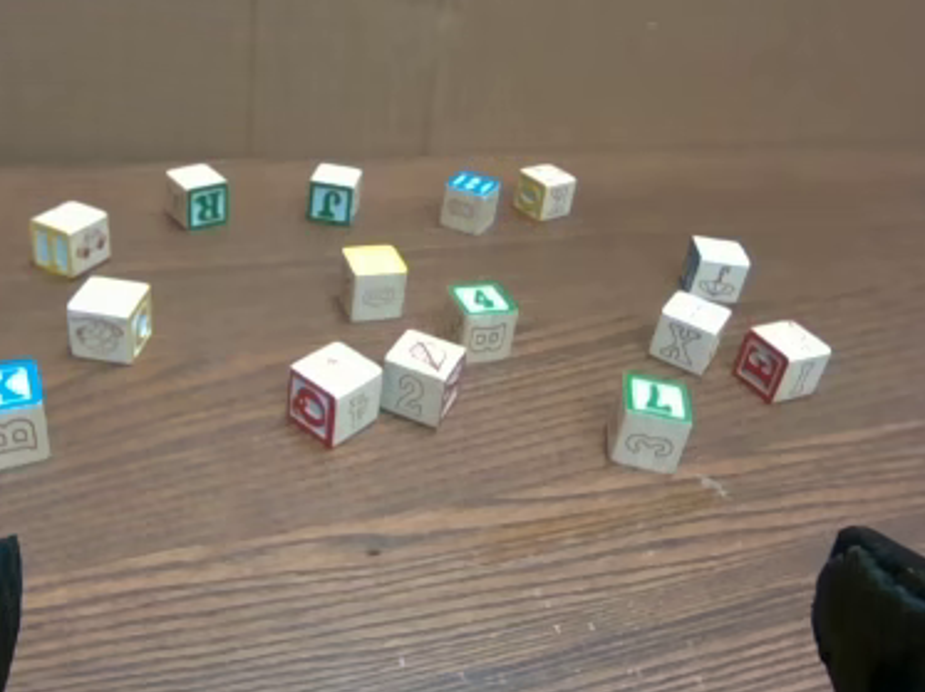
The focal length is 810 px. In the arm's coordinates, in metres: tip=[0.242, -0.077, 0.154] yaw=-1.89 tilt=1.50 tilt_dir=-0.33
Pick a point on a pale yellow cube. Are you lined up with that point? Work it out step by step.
Pale yellow cube: pixel (373, 281)
Spot straight below the gripper: below the image
Offset right in the image ~ 0.010 m
Offset up in the image ~ 0.312 m
Image right, in the arm's axes = (cos(yaw), sin(yaw)) = (cos(-1.89), sin(-1.89)) = (-0.314, -0.949)
Image up, in the arm's axes = (-sin(yaw), cos(yaw)) = (0.949, -0.314)
Move = offset right * image right + offset up * image up = 0.010 * (-0.314, -0.949) + 0.312 * (0.949, -0.314) = (0.293, -0.107) m
Goal = tip + move = (0.242, -0.077) + (0.293, -0.107) = (0.535, -0.184) m
Distance to move = sqrt(0.293**2 + (-0.107)**2) = 0.312 m
Lined up (within 0.02 m)? 0.312 >= 0.02, so no
